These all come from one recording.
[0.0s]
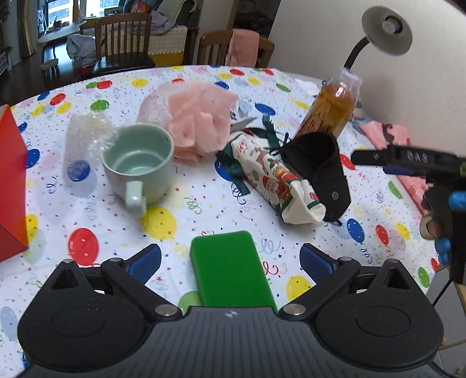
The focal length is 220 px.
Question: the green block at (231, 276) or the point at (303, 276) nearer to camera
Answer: green block at (231, 276)

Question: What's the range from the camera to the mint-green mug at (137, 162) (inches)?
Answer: 10.4

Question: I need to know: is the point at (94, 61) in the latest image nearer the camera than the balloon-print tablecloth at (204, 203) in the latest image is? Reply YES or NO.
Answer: NO.

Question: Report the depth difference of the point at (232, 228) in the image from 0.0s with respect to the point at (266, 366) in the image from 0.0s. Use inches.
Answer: 9.4

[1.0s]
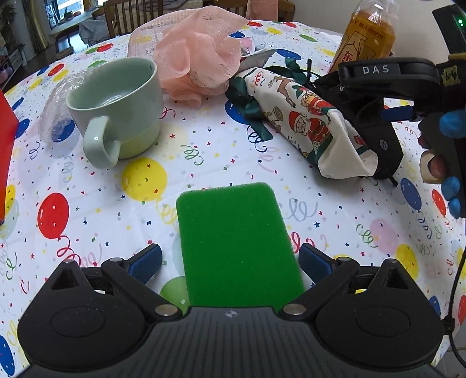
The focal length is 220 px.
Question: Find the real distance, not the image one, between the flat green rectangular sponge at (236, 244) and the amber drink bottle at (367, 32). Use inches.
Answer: 10.7

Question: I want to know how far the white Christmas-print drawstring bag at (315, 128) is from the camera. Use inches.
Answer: 7.0

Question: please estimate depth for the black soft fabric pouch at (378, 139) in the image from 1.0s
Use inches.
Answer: 7.5

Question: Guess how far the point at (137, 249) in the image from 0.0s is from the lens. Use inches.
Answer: 9.0

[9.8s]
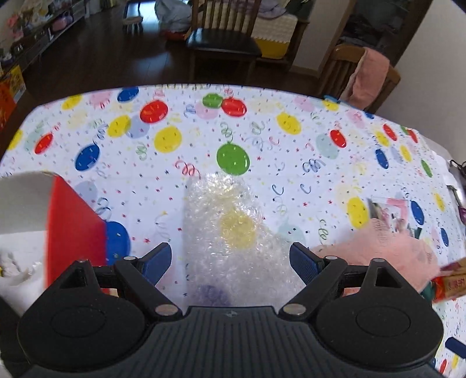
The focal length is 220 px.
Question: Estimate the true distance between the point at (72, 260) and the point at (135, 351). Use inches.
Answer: 5.1

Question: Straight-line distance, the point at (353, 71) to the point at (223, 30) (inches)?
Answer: 36.6

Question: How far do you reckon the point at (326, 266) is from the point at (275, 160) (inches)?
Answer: 8.6

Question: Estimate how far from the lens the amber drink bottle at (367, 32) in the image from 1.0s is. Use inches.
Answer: 6.5

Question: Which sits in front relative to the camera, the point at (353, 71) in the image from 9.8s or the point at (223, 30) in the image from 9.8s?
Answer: point at (353, 71) in the image from 9.8s

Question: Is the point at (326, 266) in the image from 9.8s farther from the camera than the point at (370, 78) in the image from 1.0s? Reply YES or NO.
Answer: NO.

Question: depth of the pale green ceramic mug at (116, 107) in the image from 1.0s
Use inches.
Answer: 5.2

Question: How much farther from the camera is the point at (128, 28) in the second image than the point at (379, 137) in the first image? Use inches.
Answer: 24.2

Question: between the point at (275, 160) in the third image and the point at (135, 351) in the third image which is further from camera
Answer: point at (275, 160) in the third image

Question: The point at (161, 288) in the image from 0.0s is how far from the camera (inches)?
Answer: 8.3

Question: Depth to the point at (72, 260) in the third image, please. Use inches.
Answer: 5.0

